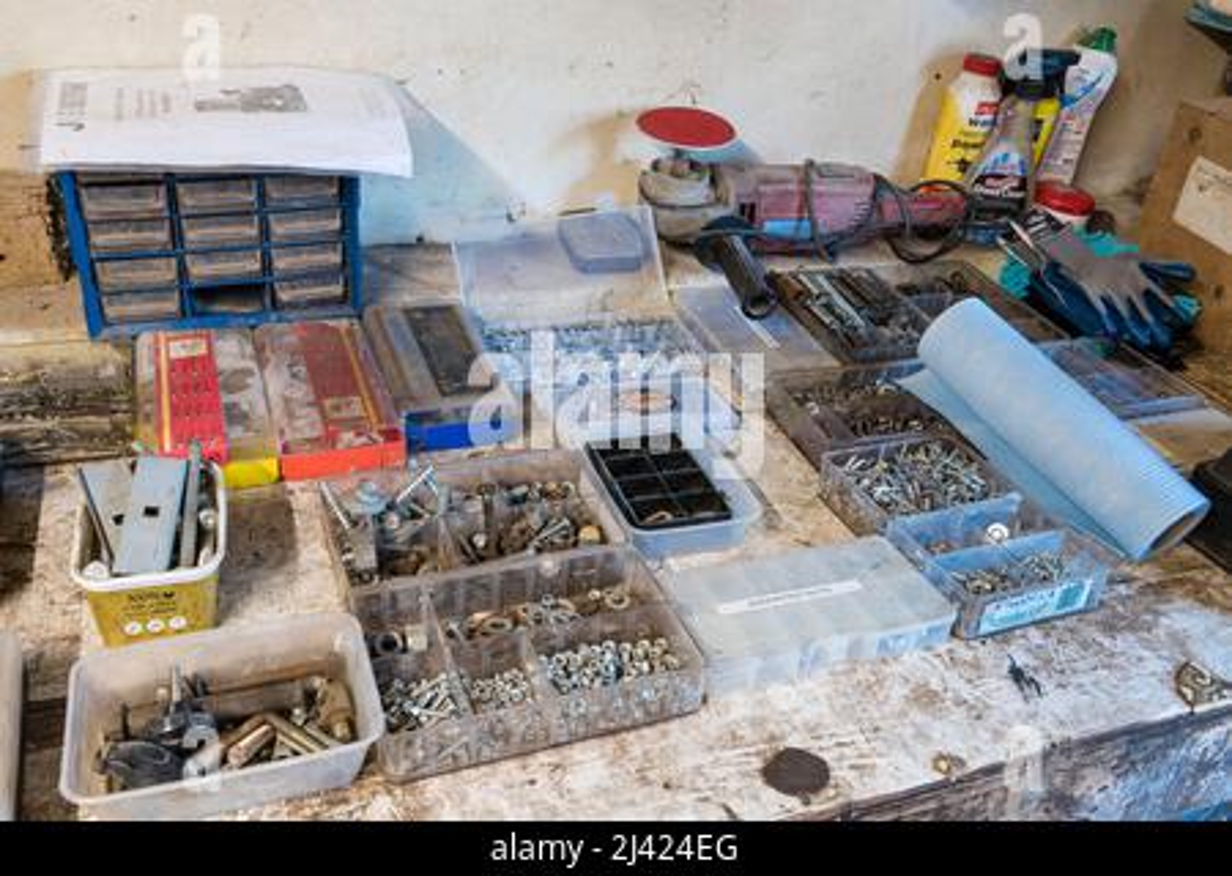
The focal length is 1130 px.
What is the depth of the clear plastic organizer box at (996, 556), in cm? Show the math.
Edges: (885, 527), (1107, 580)
True span ≈ 20.9 cm
Apparent span = √((1107 − 885)² + (580 − 527)²) = 228 px
Distance = focal length × true span / apparent span = 1130 × 20.9 / 228 = 103.6 cm
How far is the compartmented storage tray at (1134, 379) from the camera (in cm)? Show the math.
Edges: (1039, 344), (1207, 405)
True span ≈ 21.6 cm
Apparent span = √((1207 − 1039)² + (405 − 344)²) = 179 px
Distance = focal length × true span / apparent span = 1130 × 21.6 / 179 = 136.4 cm
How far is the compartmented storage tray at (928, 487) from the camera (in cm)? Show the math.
Edges: (825, 503), (981, 458)
True span ≈ 16.2 cm
Apparent span = √((981 − 825)² + (503 − 458)²) = 162 px
Distance = focal length × true span / apparent span = 1130 × 16.2 / 162 = 113.0 cm
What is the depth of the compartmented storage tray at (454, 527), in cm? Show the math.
Edges: (328, 535), (596, 489)
True span ≈ 24.7 cm
Apparent span = √((596 − 328)² + (535 − 489)²) = 272 px
Distance = focal length × true span / apparent span = 1130 × 24.7 / 272 = 102.6 cm
